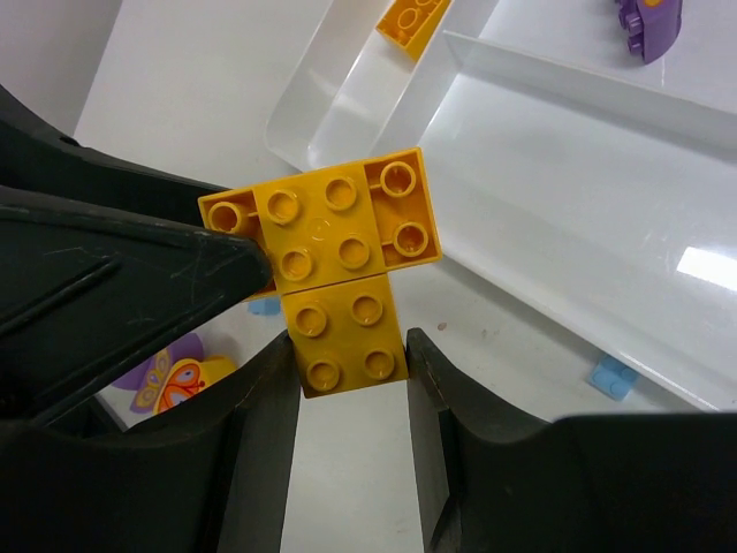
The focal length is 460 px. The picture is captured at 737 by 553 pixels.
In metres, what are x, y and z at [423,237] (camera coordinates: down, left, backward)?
(-0.011, -0.014, -0.125)

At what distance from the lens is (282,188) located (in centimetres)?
12.3

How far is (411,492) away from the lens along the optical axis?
0.25 metres

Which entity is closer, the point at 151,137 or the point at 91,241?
the point at 91,241

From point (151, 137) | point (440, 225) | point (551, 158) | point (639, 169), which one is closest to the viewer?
point (639, 169)

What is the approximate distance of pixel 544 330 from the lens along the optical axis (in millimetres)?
228

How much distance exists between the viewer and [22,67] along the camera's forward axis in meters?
0.54

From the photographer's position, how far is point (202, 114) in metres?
0.41

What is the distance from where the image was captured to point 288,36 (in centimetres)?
36.1

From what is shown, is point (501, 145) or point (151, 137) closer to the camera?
point (501, 145)

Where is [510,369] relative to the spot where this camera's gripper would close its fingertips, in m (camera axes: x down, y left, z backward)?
(0.027, -0.077, -0.084)

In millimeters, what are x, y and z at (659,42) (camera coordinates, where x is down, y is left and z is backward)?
(-108, -131, -204)

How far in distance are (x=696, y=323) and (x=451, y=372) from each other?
0.494 feet

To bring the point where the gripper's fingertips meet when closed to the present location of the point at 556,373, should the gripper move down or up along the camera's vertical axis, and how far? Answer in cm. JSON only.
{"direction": "down", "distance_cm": 2.7}

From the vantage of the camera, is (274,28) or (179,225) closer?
(179,225)

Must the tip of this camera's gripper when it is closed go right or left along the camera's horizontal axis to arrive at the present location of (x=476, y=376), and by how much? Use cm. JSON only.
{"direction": "right", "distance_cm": 6.1}

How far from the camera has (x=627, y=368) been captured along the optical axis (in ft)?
0.66

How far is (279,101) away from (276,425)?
24.1 centimetres

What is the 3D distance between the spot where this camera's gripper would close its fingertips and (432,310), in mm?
119

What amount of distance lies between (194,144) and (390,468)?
320 millimetres

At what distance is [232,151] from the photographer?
14.84 inches

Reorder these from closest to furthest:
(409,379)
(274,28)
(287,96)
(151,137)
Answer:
(409,379)
(287,96)
(274,28)
(151,137)

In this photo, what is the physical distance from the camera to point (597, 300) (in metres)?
0.21

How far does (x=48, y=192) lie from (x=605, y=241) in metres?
0.23

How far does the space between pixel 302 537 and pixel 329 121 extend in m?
0.28

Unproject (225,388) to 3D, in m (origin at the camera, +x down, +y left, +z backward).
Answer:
(0.023, 0.031, -0.096)

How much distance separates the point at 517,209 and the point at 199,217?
16.2 centimetres
